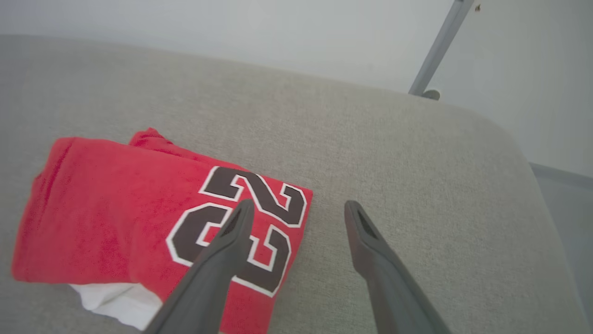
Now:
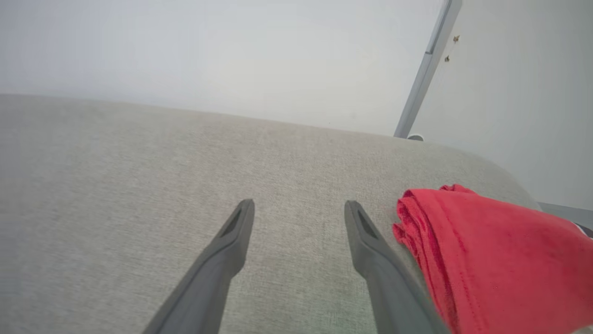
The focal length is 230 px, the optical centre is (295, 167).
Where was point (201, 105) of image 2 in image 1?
[214, 48]
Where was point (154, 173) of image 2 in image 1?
[184, 126]
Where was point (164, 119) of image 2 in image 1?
[184, 69]
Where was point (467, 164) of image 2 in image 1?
[473, 128]
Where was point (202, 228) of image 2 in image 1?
hidden
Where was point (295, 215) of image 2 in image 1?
[308, 169]
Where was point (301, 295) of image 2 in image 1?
[310, 232]
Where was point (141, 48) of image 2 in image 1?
out of view
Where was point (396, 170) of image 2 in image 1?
[403, 131]
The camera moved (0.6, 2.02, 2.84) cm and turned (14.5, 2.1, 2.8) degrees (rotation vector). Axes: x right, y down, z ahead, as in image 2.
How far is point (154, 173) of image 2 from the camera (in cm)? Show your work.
Match in image 1: (184, 126)
Lens distortion: small
Corrected for the turn = (184, 126) rotated by (-14.5, -2.1, -2.8) degrees = (174, 190)
Shift in x = 174 - 154 = 20 px
Pixels from centre = 174 - 295 = -121 px
Depth = (focal length × move right - pixels from centre × move ahead) / shift = (230 × 0.6 - (-121) × 2.84) / 20 = (138 - (-343.64)) / 20 = 481.64 / 20 = 24.1 cm
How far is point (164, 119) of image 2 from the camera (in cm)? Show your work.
Match in image 1: (184, 69)
Lens distortion: small
Corrected for the turn = (184, 69) rotated by (-14.5, -2.1, -2.8) degrees = (178, 136)
Shift in y = 136 - 119 = 17 px
Pixels from centre = 136 - 167 = -31 px
Depth = (focal length × move down - pixels from centre × move ahead) / shift = (230 × 2.02 - (-31) × 2.84) / 17 = (464.6 - (-88.04)) / 17 = 552.64 / 17 = 32.5 cm
